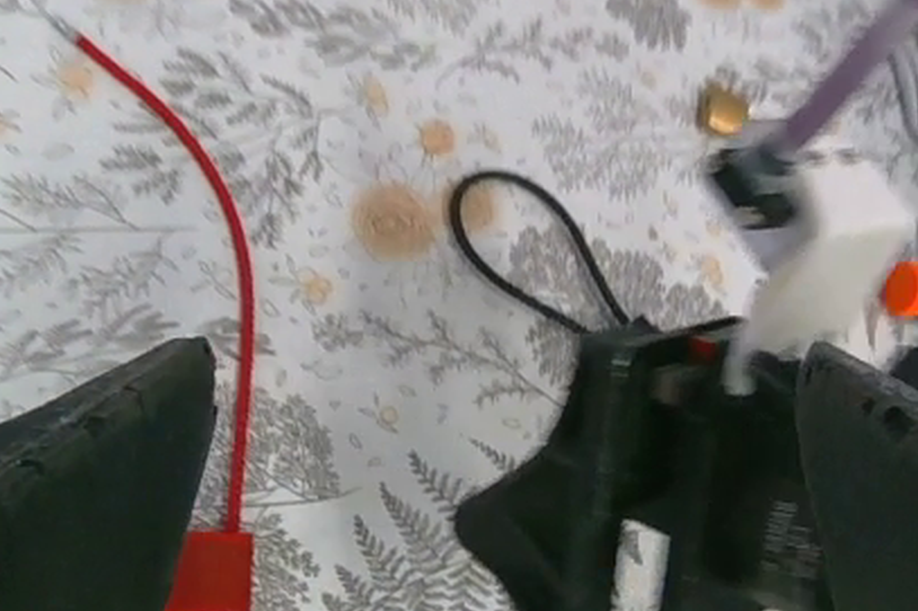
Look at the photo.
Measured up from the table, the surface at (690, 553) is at 18cm.
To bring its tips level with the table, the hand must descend 28cm.
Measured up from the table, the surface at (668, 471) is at 18cm.
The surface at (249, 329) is 0cm above the table.
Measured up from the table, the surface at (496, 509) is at 11cm.
